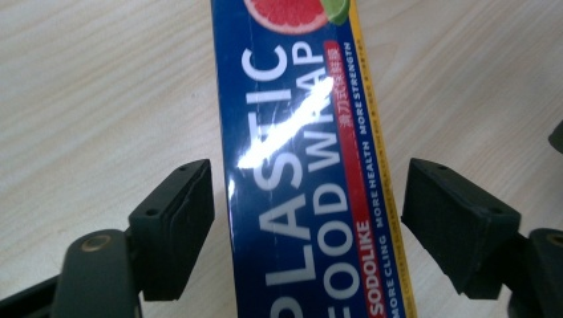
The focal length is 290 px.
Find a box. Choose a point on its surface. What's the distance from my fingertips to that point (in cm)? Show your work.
Where the fingertips would meet: pixel (306, 178), depth ≈ 11.4 cm
Box: pixel (319, 261), depth ≈ 8.0 cm
Forward = object depth − fingertip depth = 8.0 − 11.4 = -3.4 cm
Right of the fingertips ≈ 0.1 cm
Down from the fingertips ≈ 2.1 cm
Distance = √(forward² + right² + down²) = √((-3.4)² + 0.1² + 2.1²) = 4.0 cm
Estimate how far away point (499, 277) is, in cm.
6.5
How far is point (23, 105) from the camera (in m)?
0.127
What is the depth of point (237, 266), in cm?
7.8
